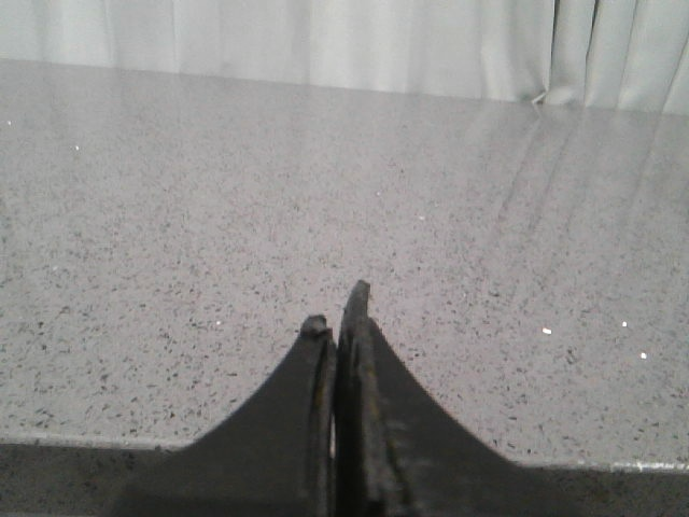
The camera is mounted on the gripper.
the point at (25,236) depth ... 12.0 in
the point at (111,458) / the point at (319,84) distance ... 25.7 in
measured depth of the point at (10,331) ... 9.1 in
the point at (181,353) to the point at (25,236) dist ... 5.8 in
